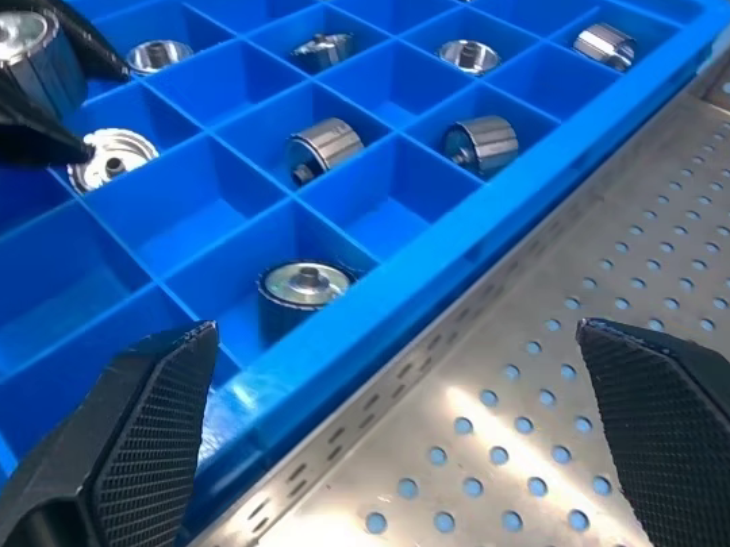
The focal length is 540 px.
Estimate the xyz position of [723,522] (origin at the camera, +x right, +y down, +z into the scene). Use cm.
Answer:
(4.3, 3.0, 6.6)

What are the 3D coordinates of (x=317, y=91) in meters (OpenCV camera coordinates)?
(-0.023, -0.087, 0.254)

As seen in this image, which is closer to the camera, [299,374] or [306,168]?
[299,374]

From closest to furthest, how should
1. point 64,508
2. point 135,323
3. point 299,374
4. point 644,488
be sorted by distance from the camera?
1. point 64,508
2. point 644,488
3. point 299,374
4. point 135,323

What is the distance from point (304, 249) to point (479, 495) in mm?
110

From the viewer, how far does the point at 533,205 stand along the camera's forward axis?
19.5 centimetres

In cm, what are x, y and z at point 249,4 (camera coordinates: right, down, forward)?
(-6.9, -16.2, 31.8)

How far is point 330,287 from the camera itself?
0.637ft

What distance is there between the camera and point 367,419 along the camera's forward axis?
0.177 meters

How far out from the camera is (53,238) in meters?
0.193

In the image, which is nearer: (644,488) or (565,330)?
(644,488)

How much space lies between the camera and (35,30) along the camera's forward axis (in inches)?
6.41

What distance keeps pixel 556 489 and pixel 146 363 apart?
157mm

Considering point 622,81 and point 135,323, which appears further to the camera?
point 622,81

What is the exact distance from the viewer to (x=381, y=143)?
228 mm

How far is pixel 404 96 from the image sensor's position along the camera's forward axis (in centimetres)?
29.1

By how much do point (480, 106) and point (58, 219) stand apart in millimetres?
193

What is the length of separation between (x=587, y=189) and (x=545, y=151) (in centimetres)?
4.8

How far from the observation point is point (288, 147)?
0.248 m

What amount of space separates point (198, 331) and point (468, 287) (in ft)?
0.393

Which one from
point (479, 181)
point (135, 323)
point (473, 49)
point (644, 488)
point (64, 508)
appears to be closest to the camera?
point (64, 508)

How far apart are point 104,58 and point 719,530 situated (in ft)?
0.703

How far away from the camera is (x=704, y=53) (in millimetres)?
277
